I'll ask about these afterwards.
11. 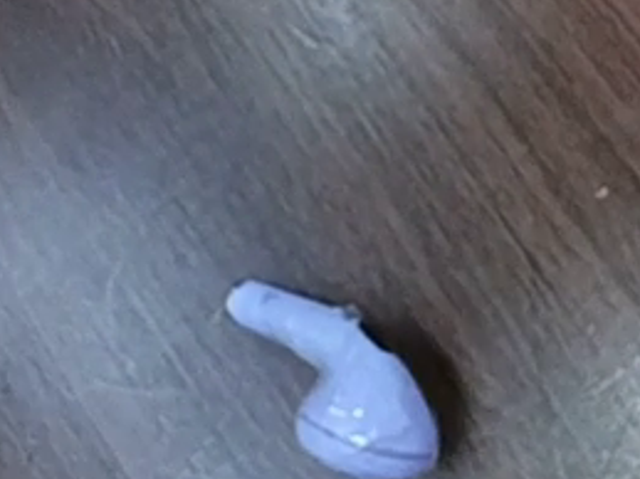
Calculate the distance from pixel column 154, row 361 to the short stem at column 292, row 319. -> Roughly 2.3 centimetres.
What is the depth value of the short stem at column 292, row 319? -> Roughly 9.9 centimetres.
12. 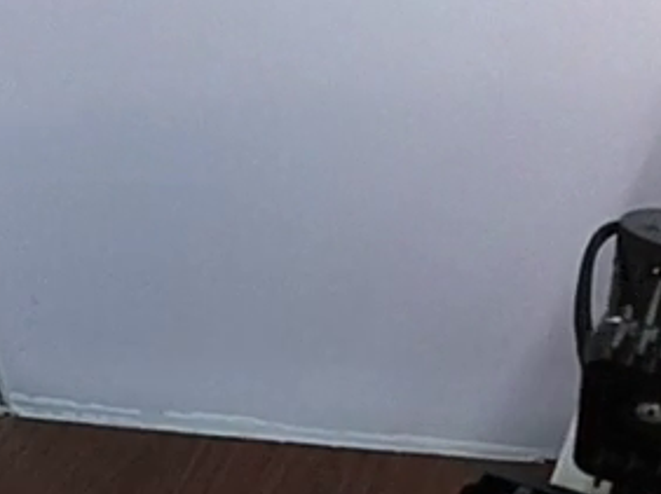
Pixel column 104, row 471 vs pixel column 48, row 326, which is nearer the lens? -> Pixel column 104, row 471.
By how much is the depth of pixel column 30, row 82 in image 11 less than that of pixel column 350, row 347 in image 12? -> 61.3 centimetres.
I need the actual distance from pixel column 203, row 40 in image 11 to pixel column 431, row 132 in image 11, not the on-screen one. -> Roughly 3.7 centimetres.
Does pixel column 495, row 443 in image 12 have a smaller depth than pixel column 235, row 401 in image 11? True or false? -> False.
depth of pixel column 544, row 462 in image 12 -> Roughly 68.2 centimetres.
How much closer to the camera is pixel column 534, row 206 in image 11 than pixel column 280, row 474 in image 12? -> 58.0 centimetres.
